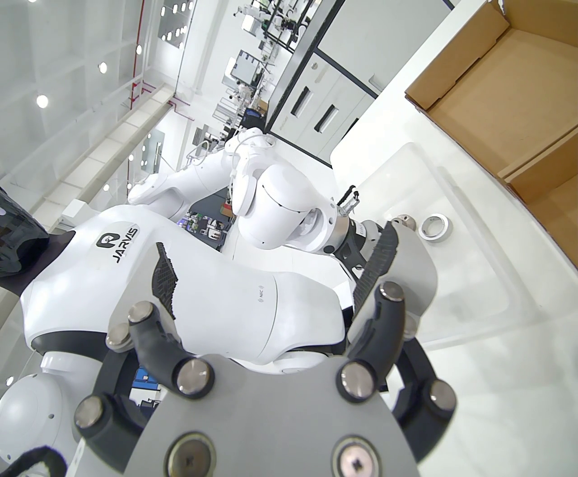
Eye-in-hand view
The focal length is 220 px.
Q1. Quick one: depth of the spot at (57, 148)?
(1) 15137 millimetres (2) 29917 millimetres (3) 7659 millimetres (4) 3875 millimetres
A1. 4

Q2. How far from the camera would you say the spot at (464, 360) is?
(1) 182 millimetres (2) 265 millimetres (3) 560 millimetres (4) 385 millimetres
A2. 2

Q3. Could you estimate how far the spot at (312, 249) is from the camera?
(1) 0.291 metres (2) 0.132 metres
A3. 1

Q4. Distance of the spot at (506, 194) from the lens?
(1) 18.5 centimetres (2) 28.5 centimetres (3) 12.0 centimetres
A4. 2

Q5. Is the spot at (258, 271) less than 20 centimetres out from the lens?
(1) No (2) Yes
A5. 1

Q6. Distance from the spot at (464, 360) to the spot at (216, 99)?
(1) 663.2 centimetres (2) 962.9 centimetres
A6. 1

